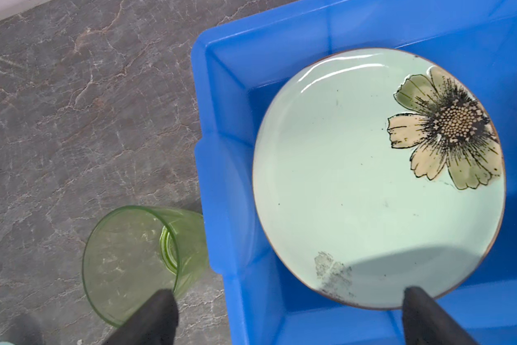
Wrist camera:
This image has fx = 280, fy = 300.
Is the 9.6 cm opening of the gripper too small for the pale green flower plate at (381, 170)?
yes

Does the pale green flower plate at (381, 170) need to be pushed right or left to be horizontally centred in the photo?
left

